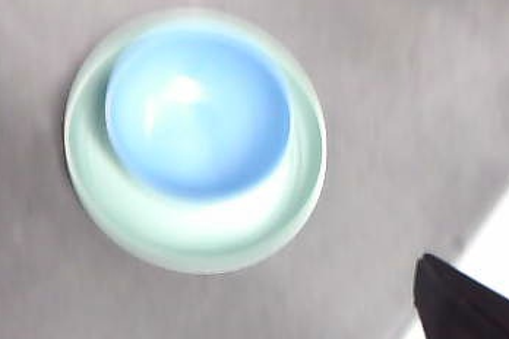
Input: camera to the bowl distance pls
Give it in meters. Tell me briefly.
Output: Looks like 0.536 m.
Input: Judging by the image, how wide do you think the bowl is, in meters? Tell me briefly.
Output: 0.138 m
